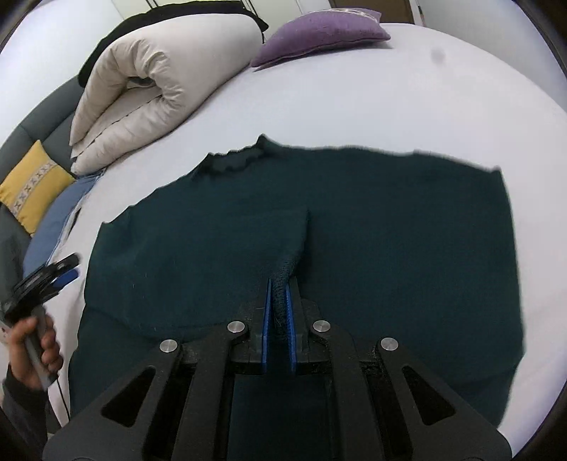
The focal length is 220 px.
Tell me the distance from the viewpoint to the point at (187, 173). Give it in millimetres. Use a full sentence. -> From the viewpoint of this photo, the point at (187, 173) is 277 mm away.
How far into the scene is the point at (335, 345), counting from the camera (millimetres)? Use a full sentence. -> The point at (335, 345) appears at a camera distance of 71 mm.
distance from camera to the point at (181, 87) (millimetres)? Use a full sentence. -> From the lens, the point at (181, 87) is about 413 mm away.
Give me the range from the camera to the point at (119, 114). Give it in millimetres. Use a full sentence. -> Along the camera's viewing axis, the point at (119, 114) is 450 mm out.
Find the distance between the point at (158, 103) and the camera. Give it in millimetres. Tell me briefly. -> The camera depth at the point at (158, 103) is 399 mm.
